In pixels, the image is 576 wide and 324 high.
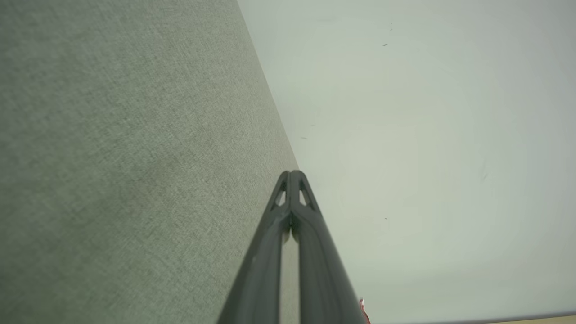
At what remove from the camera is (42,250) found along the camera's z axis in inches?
3.26

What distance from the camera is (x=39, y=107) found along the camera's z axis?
8.8cm
